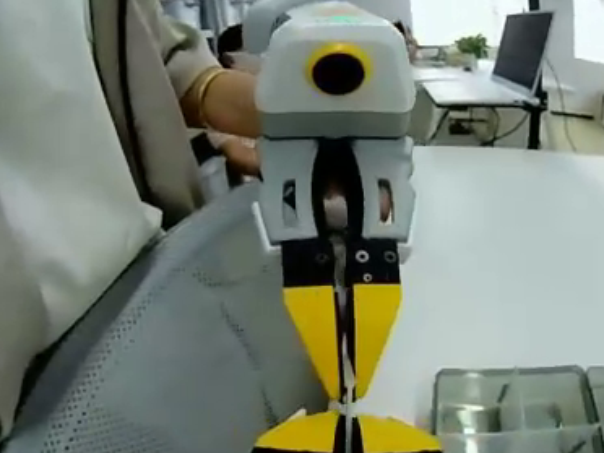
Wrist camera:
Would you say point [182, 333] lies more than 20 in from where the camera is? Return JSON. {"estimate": false}
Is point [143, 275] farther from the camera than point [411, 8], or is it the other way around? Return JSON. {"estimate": "point [411, 8]"}
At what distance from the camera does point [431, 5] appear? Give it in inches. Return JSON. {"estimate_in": 144.0}
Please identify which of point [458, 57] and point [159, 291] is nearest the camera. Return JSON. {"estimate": "point [159, 291]"}
